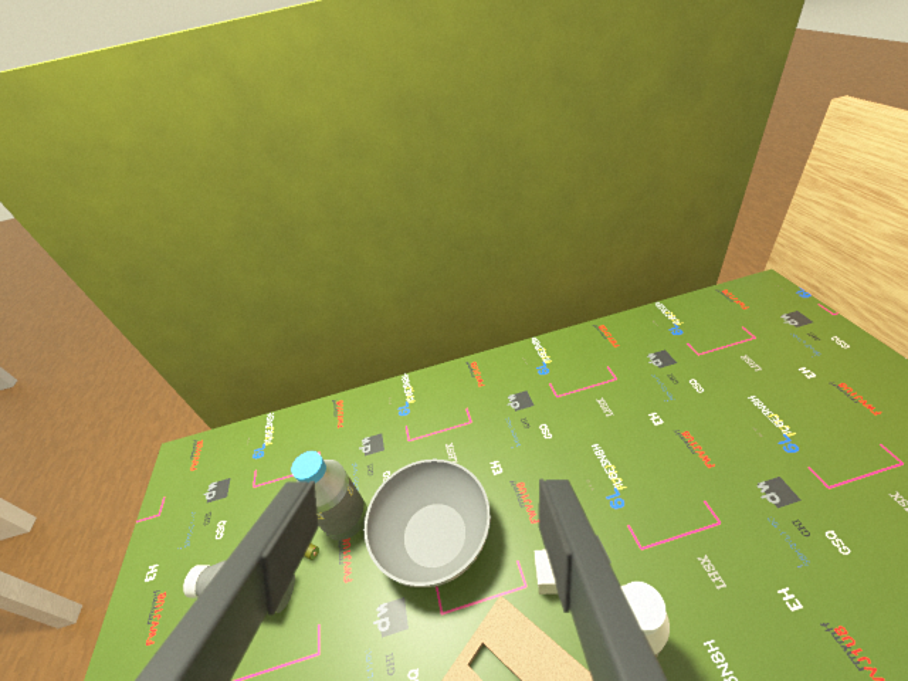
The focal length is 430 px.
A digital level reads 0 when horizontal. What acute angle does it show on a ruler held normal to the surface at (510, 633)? 90°
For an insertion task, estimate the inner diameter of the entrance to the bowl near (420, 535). 12.4 centimeters
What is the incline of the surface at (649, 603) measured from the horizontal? 0°
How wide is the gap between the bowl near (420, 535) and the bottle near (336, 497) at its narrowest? 2.0 centimeters
